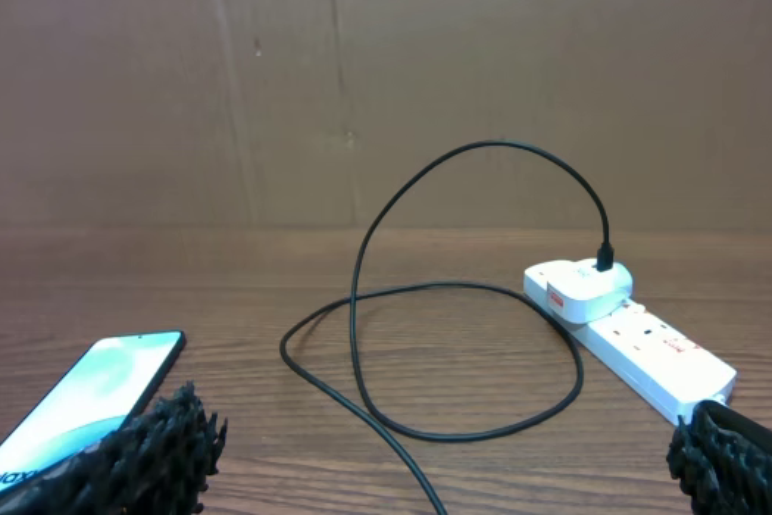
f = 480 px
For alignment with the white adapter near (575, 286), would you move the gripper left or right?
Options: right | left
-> right
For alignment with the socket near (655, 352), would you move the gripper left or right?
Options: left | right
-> right
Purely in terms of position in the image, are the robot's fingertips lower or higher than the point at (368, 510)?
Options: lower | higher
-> higher
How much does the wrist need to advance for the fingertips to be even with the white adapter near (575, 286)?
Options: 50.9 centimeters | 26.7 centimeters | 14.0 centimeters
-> 26.7 centimeters
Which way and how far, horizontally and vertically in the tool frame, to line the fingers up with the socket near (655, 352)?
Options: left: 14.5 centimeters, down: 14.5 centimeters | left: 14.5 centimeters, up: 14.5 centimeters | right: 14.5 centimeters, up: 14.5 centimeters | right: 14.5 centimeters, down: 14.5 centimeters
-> right: 14.5 centimeters, down: 14.5 centimeters
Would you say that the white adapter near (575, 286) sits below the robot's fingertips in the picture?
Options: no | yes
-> no
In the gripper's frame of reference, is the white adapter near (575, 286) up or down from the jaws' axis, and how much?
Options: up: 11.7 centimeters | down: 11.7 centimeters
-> down: 11.7 centimeters
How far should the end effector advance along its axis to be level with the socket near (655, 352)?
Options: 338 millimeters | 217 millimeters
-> 217 millimeters
